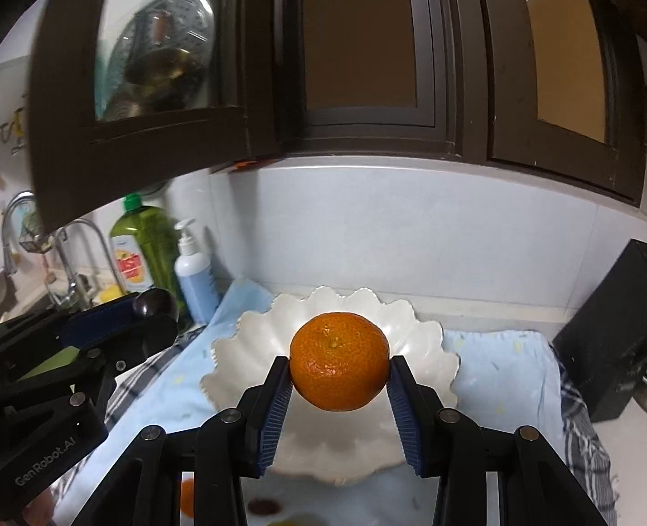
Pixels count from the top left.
[INFO] camera range gap the light blue cloth at column 499, row 370 over the orange mandarin at column 339, row 361 (inches): 8
[INFO] closest between the plum at column 152, row 304 and the surface at column 559, row 192: plum at column 152, row 304
[INFO] deeper object, the surface at column 492, row 302 vs the surface at column 206, row 487: surface at column 492, row 302
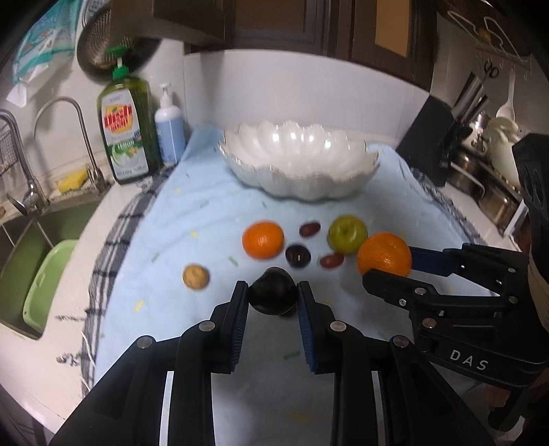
[INFO] closest between the surface at column 419, row 103 and the dark plum at column 273, row 292: dark plum at column 273, row 292
[INFO] deeper object, the desk at column 113, row 202 vs the surface at column 105, row 164: surface at column 105, row 164
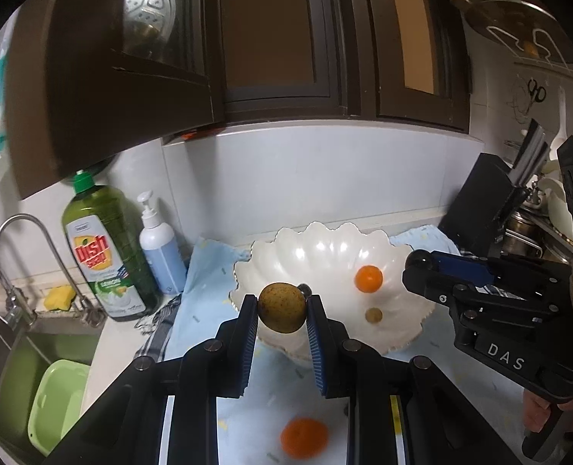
[INFO] closest between the brown speckled round fruit at column 281, row 312 and the blue pump bottle at column 161, row 249: brown speckled round fruit
[INFO] deeper object, the green dish soap bottle at column 105, row 257 vs the surface at column 181, row 120: green dish soap bottle at column 105, row 257
